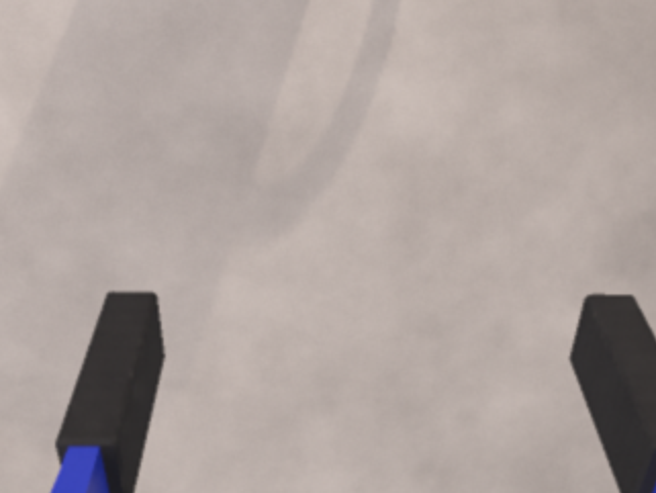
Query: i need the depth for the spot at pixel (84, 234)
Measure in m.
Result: 0.329 metres
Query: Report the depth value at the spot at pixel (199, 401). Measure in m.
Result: 0.370 metres
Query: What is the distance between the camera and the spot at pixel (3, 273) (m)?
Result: 0.331 metres
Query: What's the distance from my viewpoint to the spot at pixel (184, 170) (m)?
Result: 0.323 metres
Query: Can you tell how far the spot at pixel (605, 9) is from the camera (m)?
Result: 0.319 metres
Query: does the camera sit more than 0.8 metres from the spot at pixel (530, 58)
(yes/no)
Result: no
